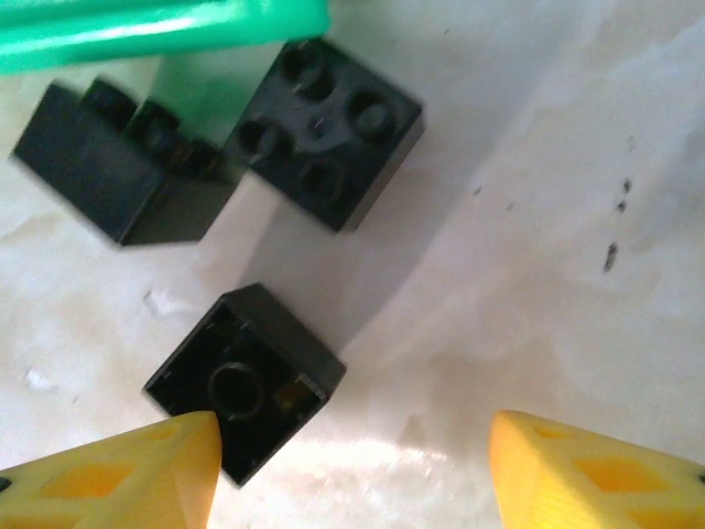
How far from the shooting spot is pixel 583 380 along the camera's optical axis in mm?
102

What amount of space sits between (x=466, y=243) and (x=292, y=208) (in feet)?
0.145

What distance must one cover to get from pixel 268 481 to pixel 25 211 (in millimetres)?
106

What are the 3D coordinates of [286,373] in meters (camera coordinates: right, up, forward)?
(-0.014, -0.023, 0.095)

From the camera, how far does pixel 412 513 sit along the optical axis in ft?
0.372

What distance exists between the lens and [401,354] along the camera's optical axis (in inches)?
4.32

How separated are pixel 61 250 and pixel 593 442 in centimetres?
14.2

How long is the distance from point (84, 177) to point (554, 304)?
106mm

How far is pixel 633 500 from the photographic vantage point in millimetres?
58

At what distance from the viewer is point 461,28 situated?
0.326 feet

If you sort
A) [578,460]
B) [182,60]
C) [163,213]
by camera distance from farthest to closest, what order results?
1. [182,60]
2. [163,213]
3. [578,460]

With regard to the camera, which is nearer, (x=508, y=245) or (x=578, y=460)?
(x=578, y=460)

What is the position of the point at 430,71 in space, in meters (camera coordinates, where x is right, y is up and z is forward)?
(0.018, 0.047, 0.102)

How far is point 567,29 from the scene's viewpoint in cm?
9.5

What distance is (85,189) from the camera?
86 mm

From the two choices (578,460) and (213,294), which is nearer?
(578,460)

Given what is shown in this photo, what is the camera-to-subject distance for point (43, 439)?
0.439ft
